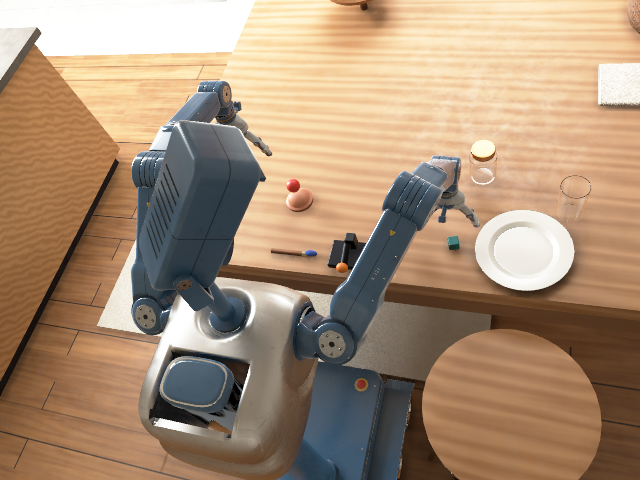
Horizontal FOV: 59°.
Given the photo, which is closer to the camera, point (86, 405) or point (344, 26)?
point (344, 26)

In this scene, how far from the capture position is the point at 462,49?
6.720 ft

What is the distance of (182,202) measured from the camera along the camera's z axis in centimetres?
82.9

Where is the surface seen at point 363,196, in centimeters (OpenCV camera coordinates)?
(14.0, -14.0, 181.2)

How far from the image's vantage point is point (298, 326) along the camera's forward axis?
1.169m

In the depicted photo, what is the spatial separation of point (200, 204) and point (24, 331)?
2.305 m

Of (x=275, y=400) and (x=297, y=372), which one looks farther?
(x=297, y=372)

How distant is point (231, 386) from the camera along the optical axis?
42.54 inches

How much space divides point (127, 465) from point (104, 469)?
104mm

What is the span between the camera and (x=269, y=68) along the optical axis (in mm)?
2247

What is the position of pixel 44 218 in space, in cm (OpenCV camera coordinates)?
(-135.2, -10.5, 276.3)

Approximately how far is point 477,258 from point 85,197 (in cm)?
223.6

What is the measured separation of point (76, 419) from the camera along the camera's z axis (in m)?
2.497

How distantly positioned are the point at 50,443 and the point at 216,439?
5.890 ft

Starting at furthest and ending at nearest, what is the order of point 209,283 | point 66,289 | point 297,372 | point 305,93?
point 66,289
point 305,93
point 297,372
point 209,283

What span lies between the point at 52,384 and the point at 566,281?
227.7 centimetres

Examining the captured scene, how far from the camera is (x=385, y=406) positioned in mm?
2009

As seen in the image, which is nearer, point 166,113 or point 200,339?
point 200,339

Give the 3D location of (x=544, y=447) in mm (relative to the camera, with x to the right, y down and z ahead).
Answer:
(551, 509, 1383)

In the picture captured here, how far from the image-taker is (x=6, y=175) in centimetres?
253.6

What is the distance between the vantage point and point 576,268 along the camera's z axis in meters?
1.520

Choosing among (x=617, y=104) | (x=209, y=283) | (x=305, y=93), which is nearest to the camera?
(x=209, y=283)

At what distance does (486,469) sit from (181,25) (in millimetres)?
3481
